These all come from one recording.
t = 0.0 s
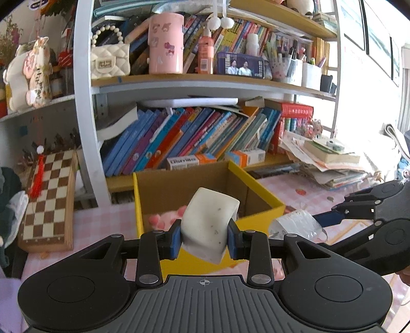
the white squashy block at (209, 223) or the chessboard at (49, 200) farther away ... chessboard
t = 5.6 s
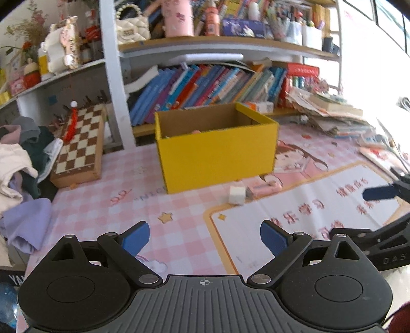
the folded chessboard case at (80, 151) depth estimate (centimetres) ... 43.0
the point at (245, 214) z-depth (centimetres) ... 32.3
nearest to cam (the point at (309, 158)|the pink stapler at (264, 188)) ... pink stapler at (264, 188)
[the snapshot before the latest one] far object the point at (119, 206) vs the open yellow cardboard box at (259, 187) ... point at (119, 206)
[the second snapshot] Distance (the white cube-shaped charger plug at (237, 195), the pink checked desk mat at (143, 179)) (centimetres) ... 22.5
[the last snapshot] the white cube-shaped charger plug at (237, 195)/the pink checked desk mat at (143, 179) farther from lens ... pink checked desk mat
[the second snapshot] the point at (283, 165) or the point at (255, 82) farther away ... point at (255, 82)
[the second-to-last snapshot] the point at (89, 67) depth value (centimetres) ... 32.8
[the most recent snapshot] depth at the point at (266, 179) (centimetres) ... 40.3
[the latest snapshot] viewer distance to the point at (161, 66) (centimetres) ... 60.5
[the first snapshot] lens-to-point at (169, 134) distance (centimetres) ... 56.0
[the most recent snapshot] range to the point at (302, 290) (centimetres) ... 4.9
